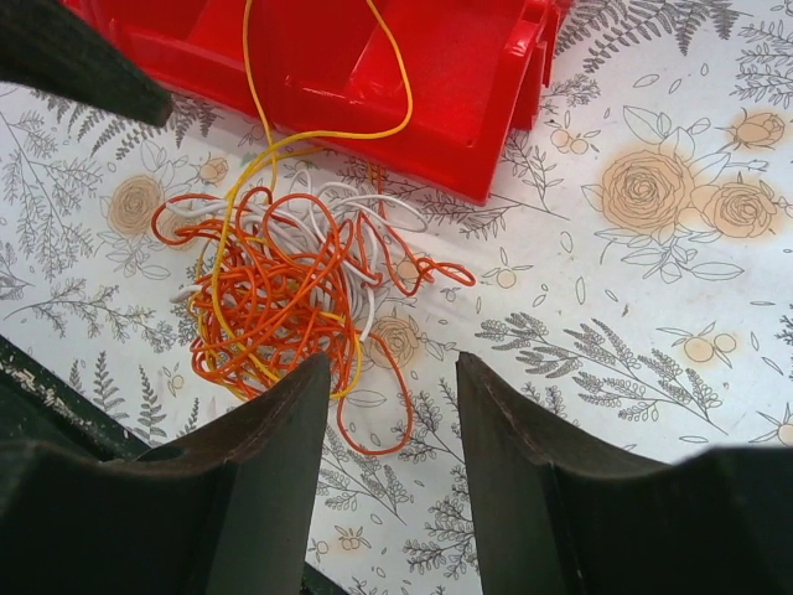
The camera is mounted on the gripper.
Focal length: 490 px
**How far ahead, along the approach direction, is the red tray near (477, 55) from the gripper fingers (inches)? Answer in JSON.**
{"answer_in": 7}

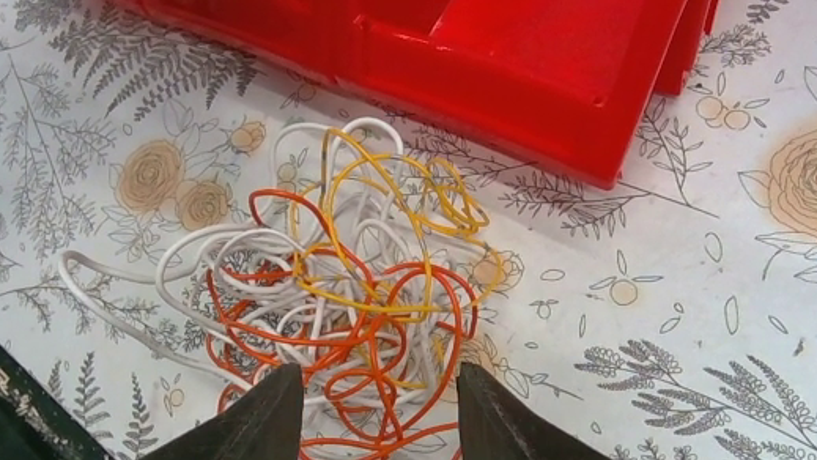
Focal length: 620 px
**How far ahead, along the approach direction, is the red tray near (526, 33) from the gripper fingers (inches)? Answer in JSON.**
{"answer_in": 7}

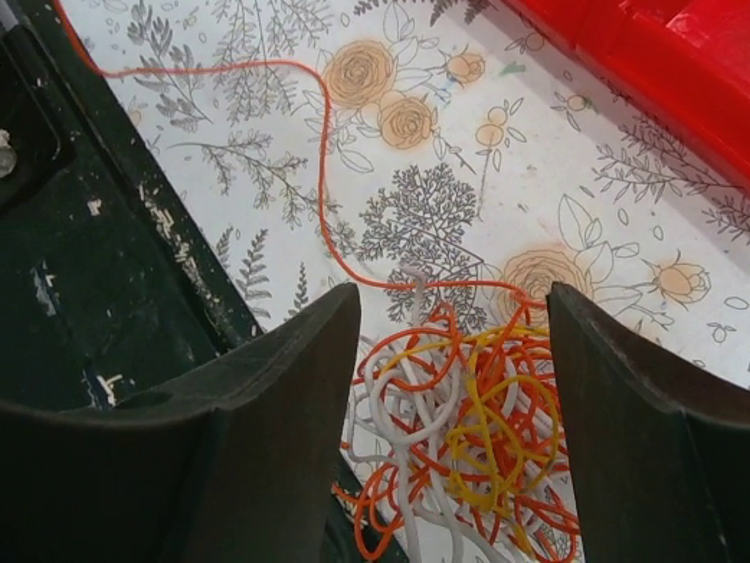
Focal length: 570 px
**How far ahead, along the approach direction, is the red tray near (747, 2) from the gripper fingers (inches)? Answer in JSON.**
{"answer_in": 6}

